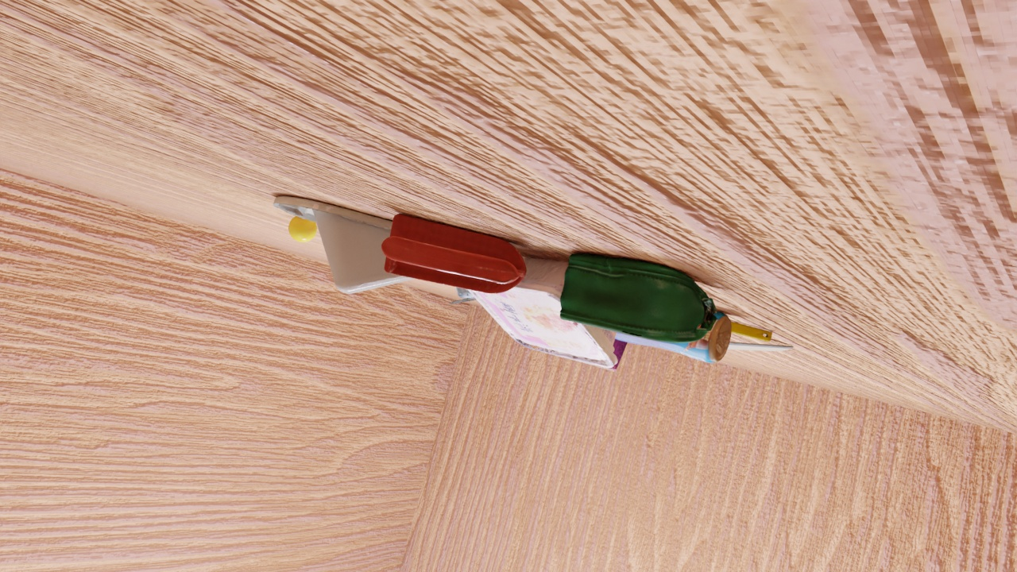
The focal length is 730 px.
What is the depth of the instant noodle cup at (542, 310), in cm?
83.2
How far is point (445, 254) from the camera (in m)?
0.714
